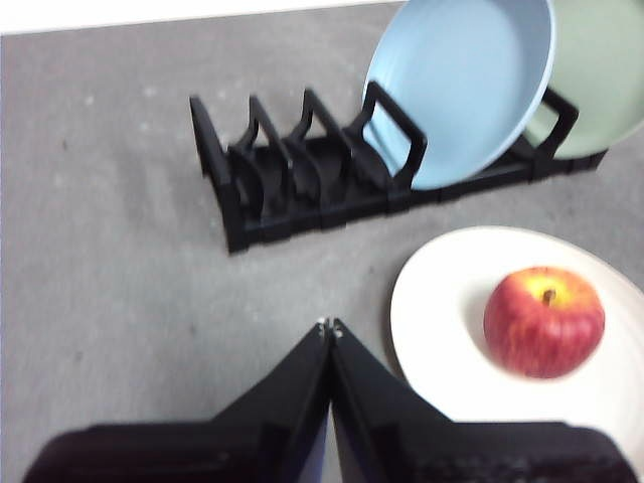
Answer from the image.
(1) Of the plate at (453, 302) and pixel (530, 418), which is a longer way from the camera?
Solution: the plate at (453, 302)
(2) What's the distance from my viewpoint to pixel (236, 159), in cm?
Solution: approx. 42.4 cm
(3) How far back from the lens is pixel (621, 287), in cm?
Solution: approx. 35.5 cm
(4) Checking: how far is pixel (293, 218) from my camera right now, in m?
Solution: approx. 0.382 m
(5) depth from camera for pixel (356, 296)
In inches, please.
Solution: approx. 14.1 in
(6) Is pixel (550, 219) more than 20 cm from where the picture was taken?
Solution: yes
